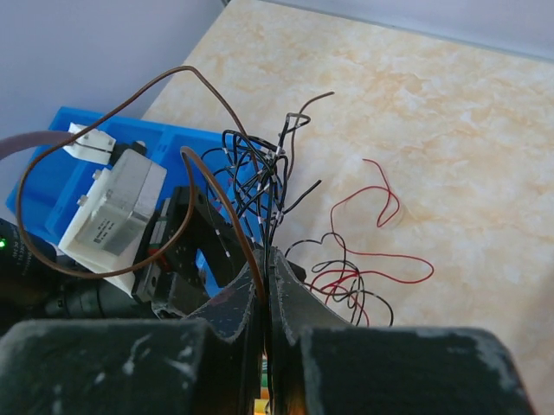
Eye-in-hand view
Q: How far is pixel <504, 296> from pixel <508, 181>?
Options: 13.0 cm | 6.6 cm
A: 13.0 cm
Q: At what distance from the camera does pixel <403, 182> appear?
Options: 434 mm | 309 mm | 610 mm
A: 434 mm
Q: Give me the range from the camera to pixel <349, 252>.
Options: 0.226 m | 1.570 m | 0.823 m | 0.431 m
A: 0.431 m
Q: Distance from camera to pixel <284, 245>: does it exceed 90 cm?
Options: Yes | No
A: No
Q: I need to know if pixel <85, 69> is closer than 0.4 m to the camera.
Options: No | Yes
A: No
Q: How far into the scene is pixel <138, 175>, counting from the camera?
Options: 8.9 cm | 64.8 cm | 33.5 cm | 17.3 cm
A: 17.3 cm
